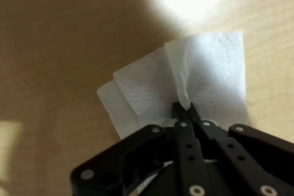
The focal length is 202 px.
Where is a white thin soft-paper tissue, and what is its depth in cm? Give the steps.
Pixel: (216, 72)
Opposite edges: (97, 92), (245, 78)
Apparent size = √((245 − 97)² + (92 − 78)²) = 149 px
Real size ≈ 12.4 cm
Depth = focal length × real size / apparent size = 202 × 12.4 / 149 = 16.8 cm
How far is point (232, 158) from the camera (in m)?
0.09
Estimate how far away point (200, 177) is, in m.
0.07
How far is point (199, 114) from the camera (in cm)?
16.8
